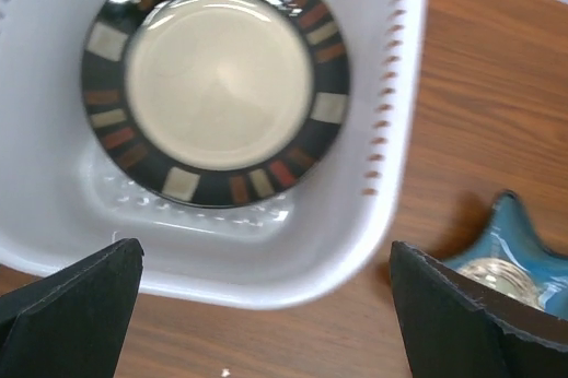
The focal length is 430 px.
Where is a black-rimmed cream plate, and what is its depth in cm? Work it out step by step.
Location: (217, 65)
Edges: (82, 78), (348, 78)
Span in the image = 348 - 82 = 266 px
Physical span: about 21.7 cm
Depth = focal length * physical span / span in the image = 430 * 21.7 / 266 = 35.1 cm
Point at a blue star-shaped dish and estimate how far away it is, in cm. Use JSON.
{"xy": [511, 261], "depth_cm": 42.3}
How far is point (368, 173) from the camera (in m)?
0.29
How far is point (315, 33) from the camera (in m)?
0.37
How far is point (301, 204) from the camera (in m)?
0.39
